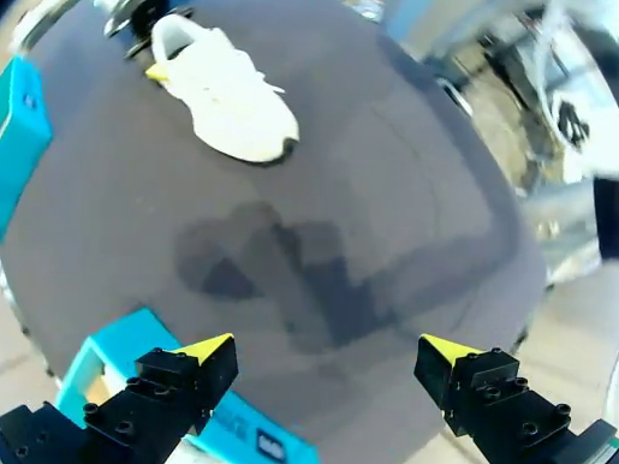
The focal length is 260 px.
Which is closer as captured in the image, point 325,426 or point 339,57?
point 325,426

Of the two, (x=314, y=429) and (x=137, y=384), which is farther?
(x=314, y=429)

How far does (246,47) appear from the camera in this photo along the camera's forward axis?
0.35 m

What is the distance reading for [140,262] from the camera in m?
0.31

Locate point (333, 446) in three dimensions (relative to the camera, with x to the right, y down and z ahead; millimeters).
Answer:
(34, 382, 333)

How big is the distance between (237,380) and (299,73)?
1.590 feet

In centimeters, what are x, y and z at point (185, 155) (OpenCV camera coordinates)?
(-18.0, -11.1, 32.5)

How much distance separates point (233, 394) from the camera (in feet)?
1.01

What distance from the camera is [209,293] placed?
32.2 cm

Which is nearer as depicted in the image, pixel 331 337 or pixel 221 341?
pixel 221 341

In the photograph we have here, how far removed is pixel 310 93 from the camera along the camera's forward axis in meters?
0.36

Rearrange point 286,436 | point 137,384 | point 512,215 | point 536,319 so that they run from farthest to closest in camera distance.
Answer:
point 536,319 > point 512,215 > point 286,436 > point 137,384

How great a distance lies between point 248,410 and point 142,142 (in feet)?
1.42

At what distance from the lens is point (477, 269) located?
39.2 centimetres

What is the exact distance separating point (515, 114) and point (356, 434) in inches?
92.81

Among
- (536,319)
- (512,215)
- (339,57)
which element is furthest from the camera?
(536,319)

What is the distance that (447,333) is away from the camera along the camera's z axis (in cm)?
37.7

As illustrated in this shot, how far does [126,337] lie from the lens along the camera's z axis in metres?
0.22

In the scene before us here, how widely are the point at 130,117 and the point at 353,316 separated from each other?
0.48 meters

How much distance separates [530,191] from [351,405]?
203.0 centimetres

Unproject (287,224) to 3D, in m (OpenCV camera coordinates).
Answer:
(-0.029, -0.011, 0.343)

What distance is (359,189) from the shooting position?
0.36 m

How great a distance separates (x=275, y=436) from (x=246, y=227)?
314 millimetres
